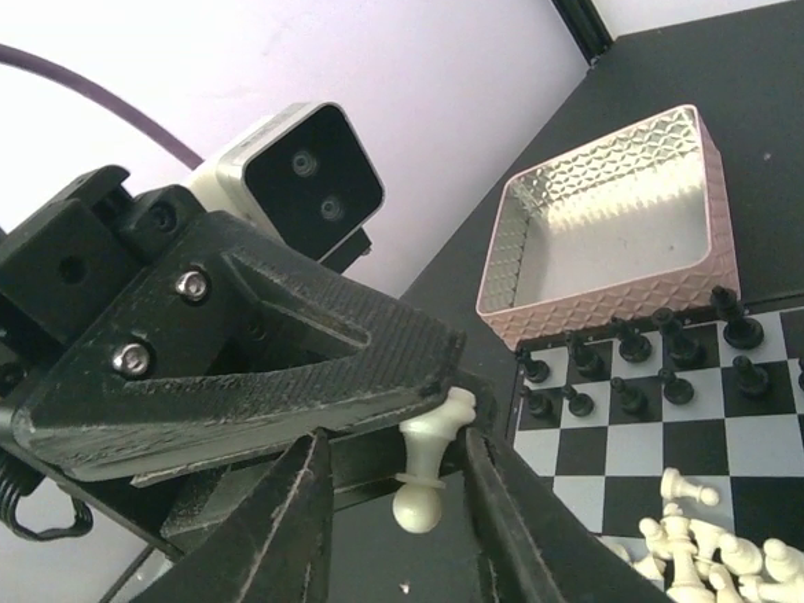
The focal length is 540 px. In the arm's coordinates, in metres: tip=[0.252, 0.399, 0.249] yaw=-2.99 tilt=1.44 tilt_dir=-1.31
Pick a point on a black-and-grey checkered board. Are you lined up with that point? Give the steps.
Black-and-grey checkered board: pixel (760, 451)
Where the gripper would land if lowered vertically: (398, 461)
Gap right in the image: about 0.052 m
Gap up in the image: about 0.105 m
Image right, in the arm's axes = (cos(yaw), sin(yaw)) = (cos(-2.99), sin(-2.99)) = (-0.989, -0.151)
Image up, in the arm's axes = (-sin(yaw), cos(yaw)) = (0.151, -0.989)
Move = gap right * image right + gap up * image up = 0.052 * (-0.989, -0.151) + 0.105 * (0.151, -0.989) = (-0.036, -0.112) m
Target = tip + move = (0.252, 0.399) + (-0.036, -0.112) = (0.216, 0.287) m
Length of the move = sqrt((-0.036)^2 + (-0.112)^2) = 0.118 m
Lined up (within 0.02 m)? 0.118 >= 0.02, so no
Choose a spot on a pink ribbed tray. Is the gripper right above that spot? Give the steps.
Pink ribbed tray: pixel (616, 225)
Where the gripper would land if lowered vertically: (398, 461)
Gap right in the image: about 0.052 m
Gap up in the image: about 0.331 m
Image right, in the arm's axes = (cos(yaw), sin(yaw)) = (cos(-2.99), sin(-2.99)) = (-0.989, -0.151)
Image up, in the arm's axes = (-sin(yaw), cos(yaw)) = (0.151, -0.989)
Move = gap right * image right + gap up * image up = 0.052 * (-0.989, -0.151) + 0.331 * (0.151, -0.989) = (-0.001, -0.335) m
Target = tip + move = (0.252, 0.399) + (-0.001, -0.335) = (0.251, 0.064) m
Length of the move = sqrt((-0.001)^2 + (-0.335)^2) = 0.335 m
Lined up (within 0.02 m)? 0.335 >= 0.02, so no
